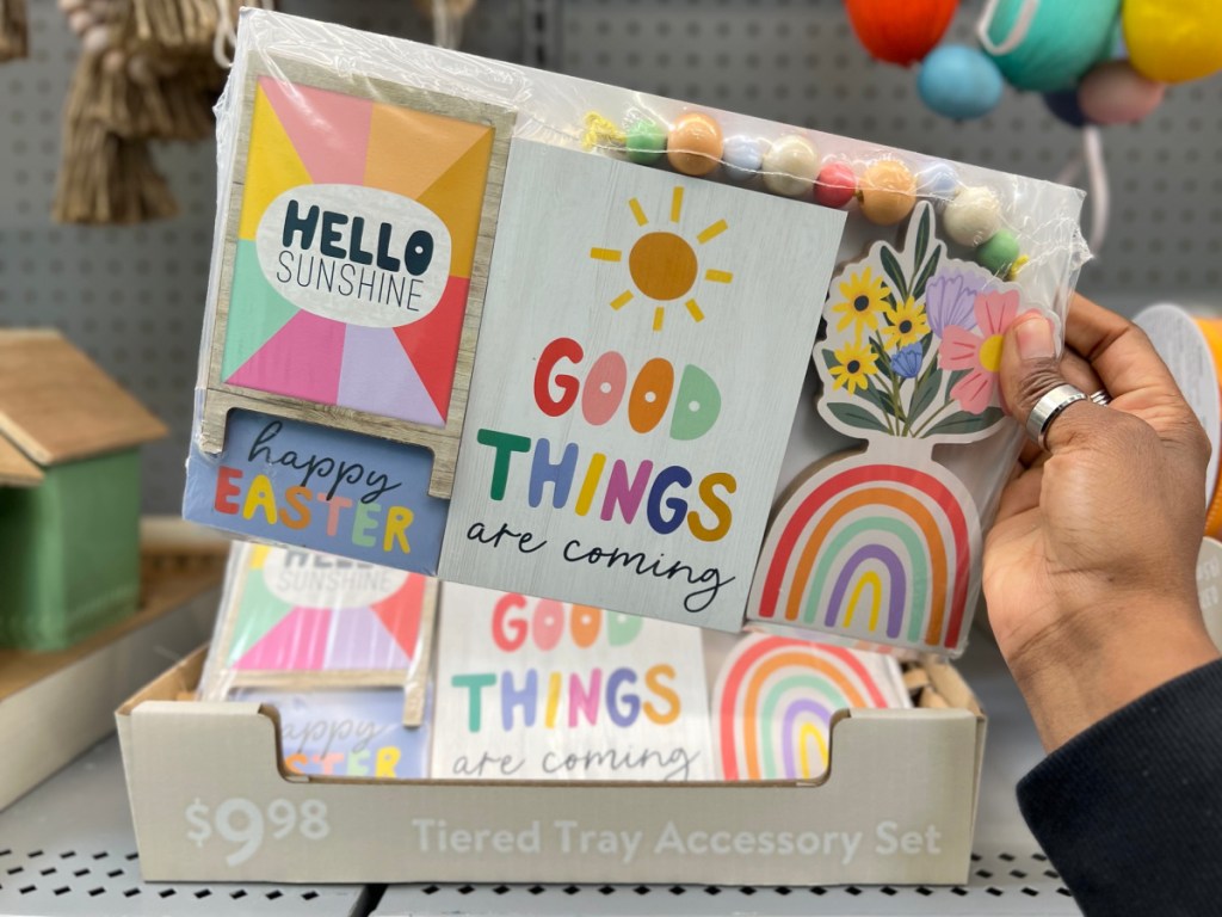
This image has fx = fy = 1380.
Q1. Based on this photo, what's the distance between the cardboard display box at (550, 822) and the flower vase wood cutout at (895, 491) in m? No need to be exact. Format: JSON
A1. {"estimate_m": 0.16}

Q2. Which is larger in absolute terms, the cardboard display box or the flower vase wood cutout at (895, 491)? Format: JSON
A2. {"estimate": "cardboard display box"}

